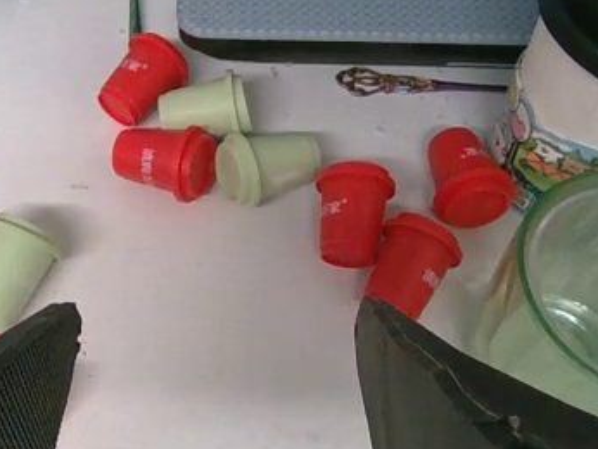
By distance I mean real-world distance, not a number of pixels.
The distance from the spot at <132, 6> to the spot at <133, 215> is 14.0 centimeters.
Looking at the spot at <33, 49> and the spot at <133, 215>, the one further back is the spot at <33, 49>.
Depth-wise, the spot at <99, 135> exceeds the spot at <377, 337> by 21.4 centimeters.
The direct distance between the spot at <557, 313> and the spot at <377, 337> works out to 19.7 centimeters.
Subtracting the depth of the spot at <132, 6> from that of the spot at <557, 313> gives -8.4 centimeters.
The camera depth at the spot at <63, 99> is 35.6 centimeters.
